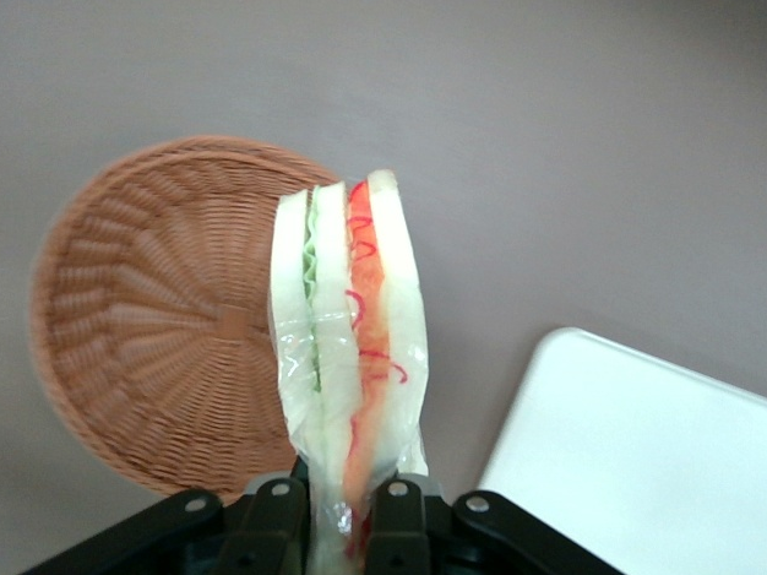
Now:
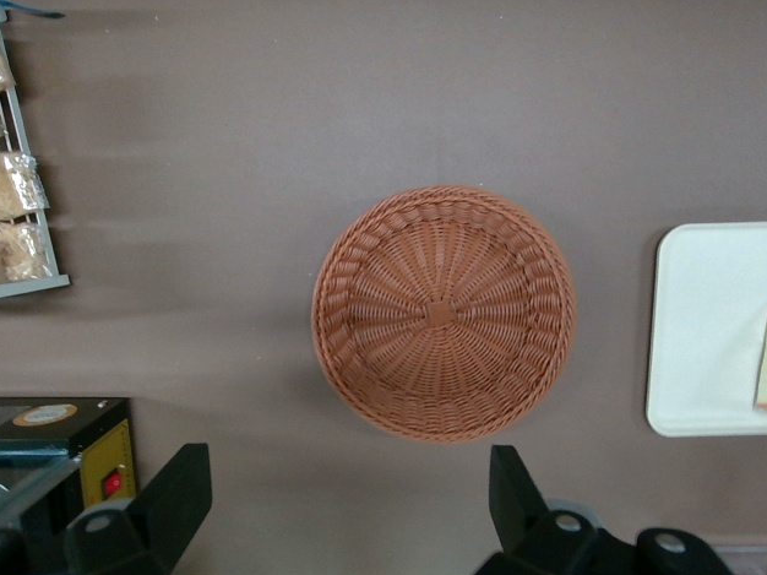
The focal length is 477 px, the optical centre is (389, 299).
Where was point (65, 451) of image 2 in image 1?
out of view
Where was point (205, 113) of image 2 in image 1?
out of view
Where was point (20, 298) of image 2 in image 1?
out of view
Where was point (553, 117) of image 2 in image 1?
[473, 133]
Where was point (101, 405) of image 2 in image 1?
out of view
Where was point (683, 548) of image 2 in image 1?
on the gripper
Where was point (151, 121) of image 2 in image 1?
out of view
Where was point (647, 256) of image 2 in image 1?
[523, 352]
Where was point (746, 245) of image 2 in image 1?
[638, 382]
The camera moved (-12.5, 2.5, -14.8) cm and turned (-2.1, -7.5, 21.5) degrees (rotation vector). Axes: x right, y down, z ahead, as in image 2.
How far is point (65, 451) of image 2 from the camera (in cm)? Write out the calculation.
Match in image 1: out of view, so can't triangulate
Estimated depth ≈ 49.1 cm
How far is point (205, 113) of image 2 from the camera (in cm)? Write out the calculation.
Match in image 1: out of view, so can't triangulate
Estimated depth ≈ 54.5 cm
